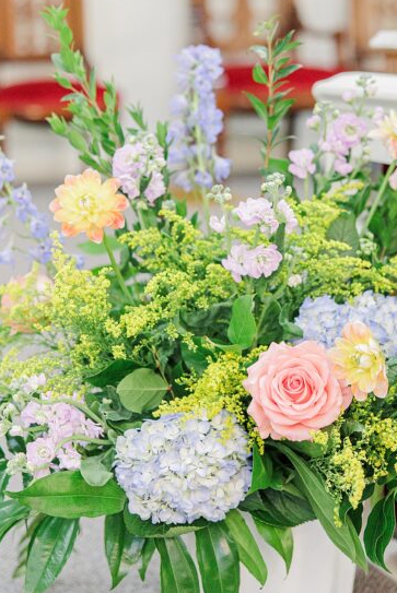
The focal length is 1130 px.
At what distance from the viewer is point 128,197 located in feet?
4.22

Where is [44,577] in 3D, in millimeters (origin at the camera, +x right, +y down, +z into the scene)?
(-154, 281, 1170)

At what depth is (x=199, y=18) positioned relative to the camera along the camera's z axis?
5.34 meters

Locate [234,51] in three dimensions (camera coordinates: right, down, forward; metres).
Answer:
(0.17, -1.20, 5.46)

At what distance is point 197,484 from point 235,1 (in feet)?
15.4

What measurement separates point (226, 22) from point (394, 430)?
15.2 ft

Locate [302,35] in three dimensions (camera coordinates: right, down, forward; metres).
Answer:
(0.51, -1.29, 5.48)

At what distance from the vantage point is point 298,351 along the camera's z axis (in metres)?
1.11

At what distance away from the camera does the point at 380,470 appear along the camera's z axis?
1183 mm

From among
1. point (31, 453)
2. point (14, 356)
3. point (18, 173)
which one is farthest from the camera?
point (18, 173)

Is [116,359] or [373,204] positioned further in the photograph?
[373,204]

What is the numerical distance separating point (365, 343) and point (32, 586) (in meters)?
0.41

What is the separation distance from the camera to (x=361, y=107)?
4.67ft

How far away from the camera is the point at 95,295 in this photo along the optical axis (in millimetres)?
1185

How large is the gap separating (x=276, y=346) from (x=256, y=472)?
0.42 ft

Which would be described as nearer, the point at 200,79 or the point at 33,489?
the point at 33,489

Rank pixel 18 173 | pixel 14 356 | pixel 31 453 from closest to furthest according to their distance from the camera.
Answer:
pixel 31 453, pixel 14 356, pixel 18 173

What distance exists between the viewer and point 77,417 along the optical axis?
3.86 ft

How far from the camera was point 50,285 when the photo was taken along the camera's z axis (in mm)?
1301

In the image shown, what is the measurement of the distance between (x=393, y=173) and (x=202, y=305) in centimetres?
41

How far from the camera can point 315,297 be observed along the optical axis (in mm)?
1238

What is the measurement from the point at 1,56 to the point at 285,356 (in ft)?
14.2
